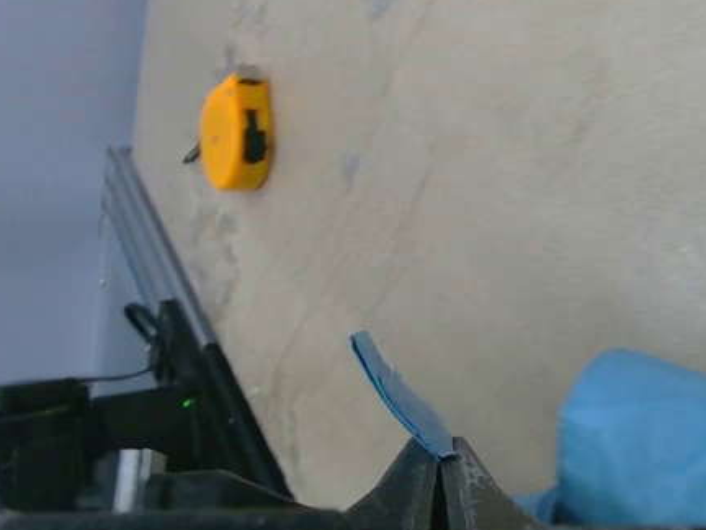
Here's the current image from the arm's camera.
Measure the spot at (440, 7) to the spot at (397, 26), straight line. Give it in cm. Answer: 2.8 cm
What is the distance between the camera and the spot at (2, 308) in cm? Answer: 71.6 cm
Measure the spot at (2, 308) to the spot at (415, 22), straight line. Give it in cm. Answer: 58.7 cm
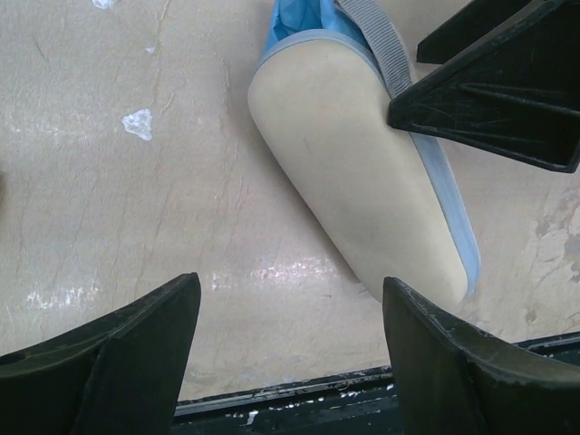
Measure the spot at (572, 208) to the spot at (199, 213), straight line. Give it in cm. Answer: 32.2 cm
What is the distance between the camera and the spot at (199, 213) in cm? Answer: 24.6 cm
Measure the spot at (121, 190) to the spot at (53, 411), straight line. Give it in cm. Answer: 18.3 cm
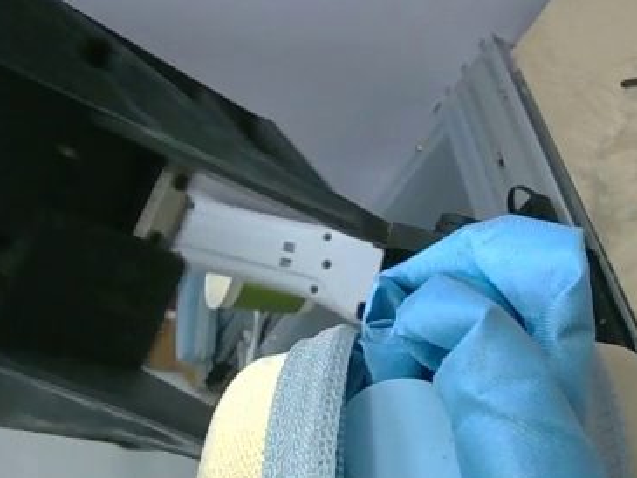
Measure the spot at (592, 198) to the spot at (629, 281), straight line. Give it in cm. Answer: 7.8 cm
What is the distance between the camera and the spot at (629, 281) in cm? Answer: 48.4 cm
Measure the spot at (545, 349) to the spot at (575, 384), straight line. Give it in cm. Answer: 0.5 cm
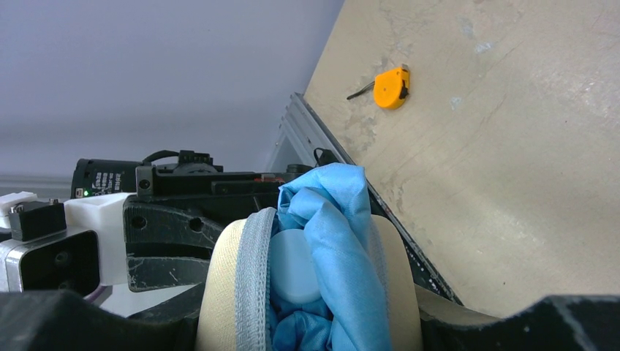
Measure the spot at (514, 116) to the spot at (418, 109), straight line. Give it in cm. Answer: 13.3 cm
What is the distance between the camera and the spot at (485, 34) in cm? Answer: 37.7 cm
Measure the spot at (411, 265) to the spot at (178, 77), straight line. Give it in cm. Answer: 53.7 cm
